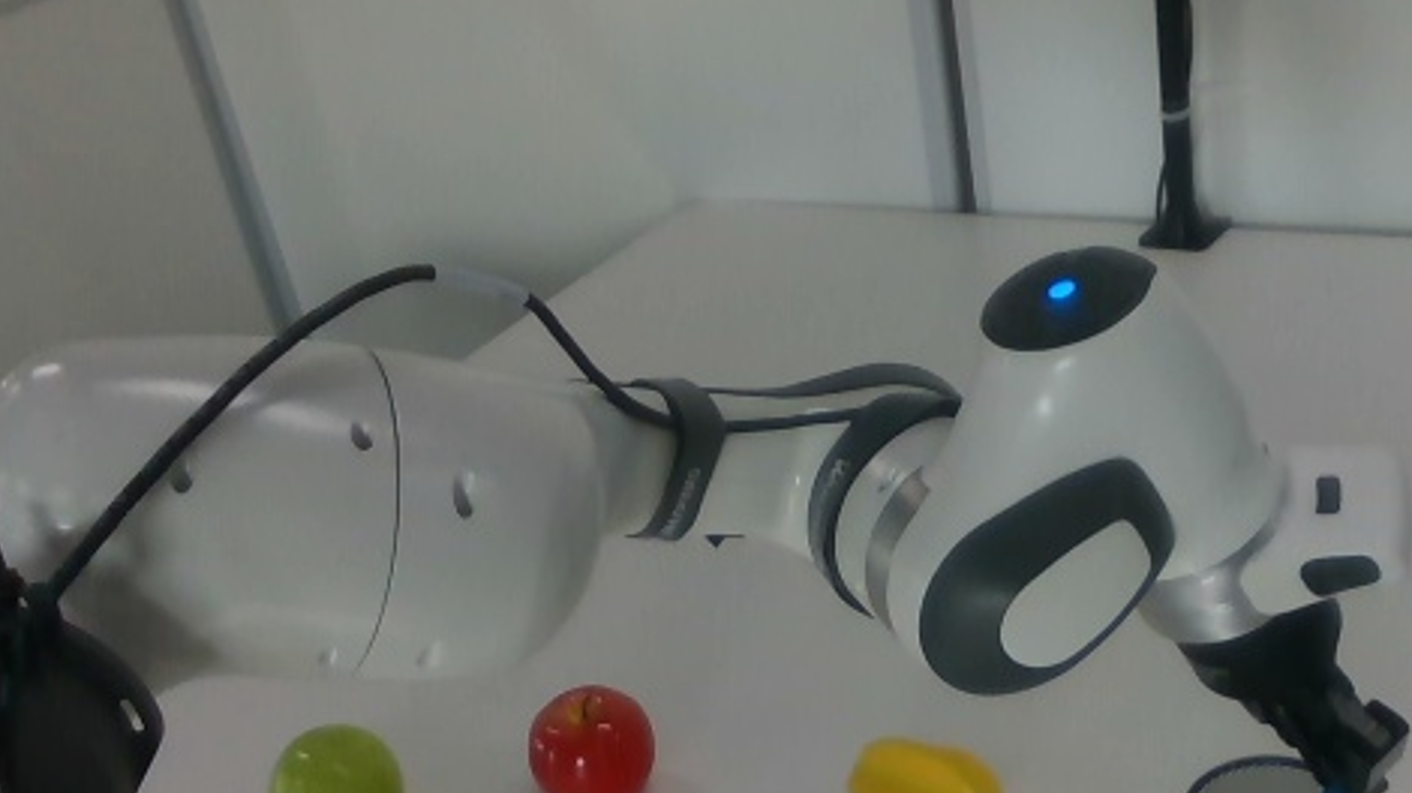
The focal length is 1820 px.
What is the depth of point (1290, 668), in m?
0.818
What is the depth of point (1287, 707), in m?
0.858
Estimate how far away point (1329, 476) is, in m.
0.779
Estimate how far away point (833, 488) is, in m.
0.755
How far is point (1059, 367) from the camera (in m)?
0.683
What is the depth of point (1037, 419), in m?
0.692
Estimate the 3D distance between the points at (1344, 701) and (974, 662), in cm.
21.8
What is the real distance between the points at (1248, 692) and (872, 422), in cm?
21.6
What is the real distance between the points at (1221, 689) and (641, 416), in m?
0.299
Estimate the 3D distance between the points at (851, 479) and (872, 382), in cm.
6.0
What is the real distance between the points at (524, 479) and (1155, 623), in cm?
32.5
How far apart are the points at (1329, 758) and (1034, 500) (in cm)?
26.8
